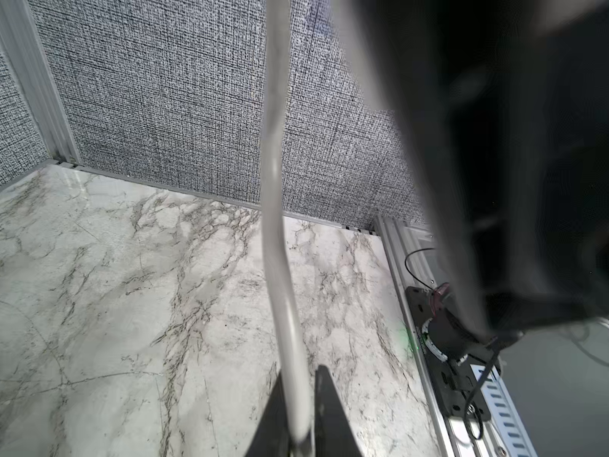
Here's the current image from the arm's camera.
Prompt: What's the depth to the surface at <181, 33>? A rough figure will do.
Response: 0.42 m, roughly.

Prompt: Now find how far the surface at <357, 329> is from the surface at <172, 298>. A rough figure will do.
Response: Roughly 0.28 m in a straight line.

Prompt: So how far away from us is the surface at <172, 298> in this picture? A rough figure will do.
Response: It's about 0.35 m away.

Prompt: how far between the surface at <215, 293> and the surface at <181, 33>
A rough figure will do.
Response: roughly 0.40 m

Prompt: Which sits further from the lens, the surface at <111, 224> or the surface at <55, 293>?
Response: Probably the surface at <111, 224>.

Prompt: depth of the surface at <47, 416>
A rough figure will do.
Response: Close to 0.24 m.

